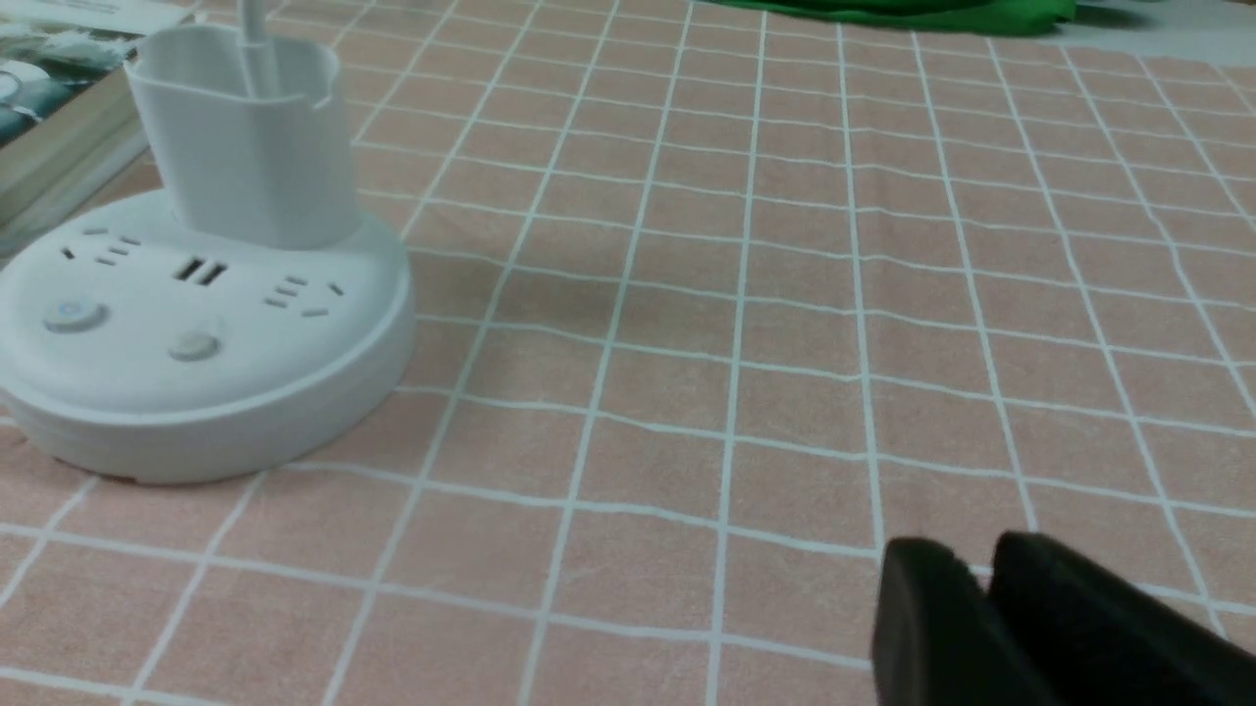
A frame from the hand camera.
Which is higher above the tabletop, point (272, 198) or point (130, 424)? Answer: Point (272, 198) is higher.
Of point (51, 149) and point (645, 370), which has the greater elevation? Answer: It's point (51, 149).
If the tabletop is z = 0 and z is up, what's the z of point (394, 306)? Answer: Its height is 26 mm.
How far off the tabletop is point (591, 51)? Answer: It's 0 mm up.
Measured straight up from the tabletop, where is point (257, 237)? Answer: It's 34 mm up.
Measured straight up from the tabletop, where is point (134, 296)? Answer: It's 30 mm up.
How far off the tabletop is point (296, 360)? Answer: It's 29 mm up.
